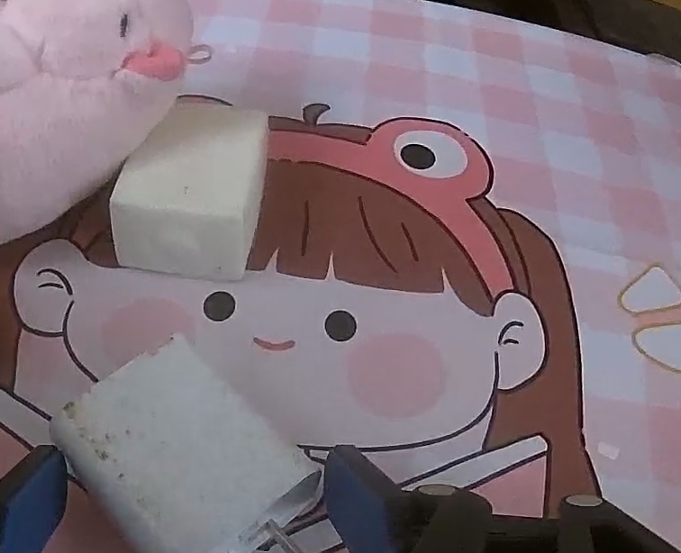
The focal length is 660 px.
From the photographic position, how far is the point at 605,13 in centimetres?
48.1

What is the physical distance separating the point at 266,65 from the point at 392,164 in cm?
7.9

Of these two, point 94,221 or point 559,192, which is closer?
point 94,221

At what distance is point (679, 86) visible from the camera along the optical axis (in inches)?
12.96

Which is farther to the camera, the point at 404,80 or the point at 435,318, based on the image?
the point at 404,80

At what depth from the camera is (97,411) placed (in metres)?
0.129

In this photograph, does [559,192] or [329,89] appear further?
[329,89]

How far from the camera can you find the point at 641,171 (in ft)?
0.896

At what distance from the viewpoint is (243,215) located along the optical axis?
7.45 inches

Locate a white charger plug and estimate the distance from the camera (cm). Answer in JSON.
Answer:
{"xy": [178, 466], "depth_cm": 12.4}

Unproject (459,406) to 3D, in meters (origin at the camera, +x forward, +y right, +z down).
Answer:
(0.190, 0.035, 0.037)

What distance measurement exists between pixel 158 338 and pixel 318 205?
0.247 ft

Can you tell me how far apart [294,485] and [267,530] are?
0.96 inches

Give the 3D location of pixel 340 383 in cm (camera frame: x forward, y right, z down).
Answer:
(19.0, 0.0, 3.0)

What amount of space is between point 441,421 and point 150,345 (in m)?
0.087

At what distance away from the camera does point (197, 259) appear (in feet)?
0.655

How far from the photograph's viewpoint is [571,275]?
0.228 meters

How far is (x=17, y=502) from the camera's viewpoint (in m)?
0.095
